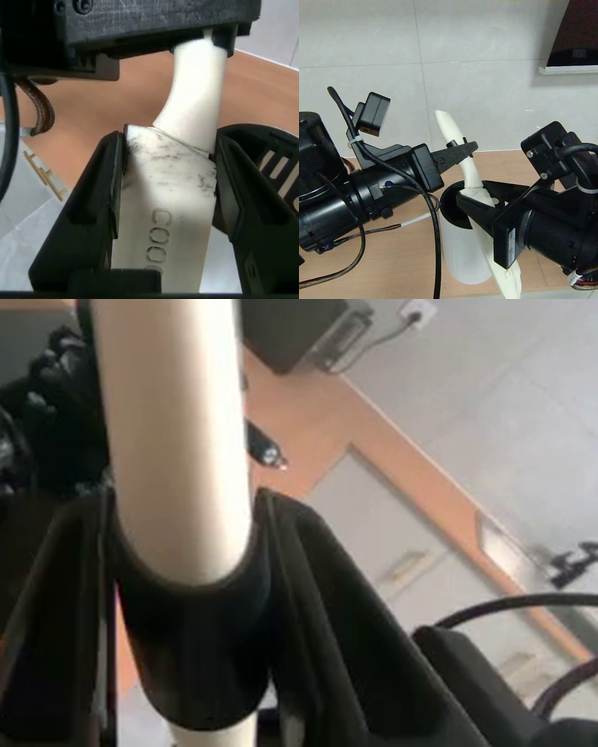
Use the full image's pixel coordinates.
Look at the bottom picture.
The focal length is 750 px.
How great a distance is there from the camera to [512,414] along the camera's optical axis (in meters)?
1.99

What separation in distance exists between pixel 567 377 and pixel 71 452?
143.5cm

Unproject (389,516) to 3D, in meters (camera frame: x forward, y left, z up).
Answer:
(1.740, -0.193, 0.013)

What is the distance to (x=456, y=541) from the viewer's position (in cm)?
172.2

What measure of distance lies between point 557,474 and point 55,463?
4.876ft

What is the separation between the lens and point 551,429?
198.2 cm

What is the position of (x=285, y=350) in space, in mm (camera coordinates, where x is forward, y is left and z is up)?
(1804, 40, 411)

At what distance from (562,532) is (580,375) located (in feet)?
1.26

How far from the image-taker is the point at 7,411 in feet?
2.70

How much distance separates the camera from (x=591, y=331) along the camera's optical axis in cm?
191.7

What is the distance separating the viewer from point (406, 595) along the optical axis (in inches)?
68.55

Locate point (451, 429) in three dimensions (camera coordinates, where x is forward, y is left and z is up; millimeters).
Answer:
(2033, -376, 237)

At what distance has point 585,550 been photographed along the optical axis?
200.4cm

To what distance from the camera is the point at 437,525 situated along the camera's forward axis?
172.6 cm

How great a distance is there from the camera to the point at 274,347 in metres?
1.81
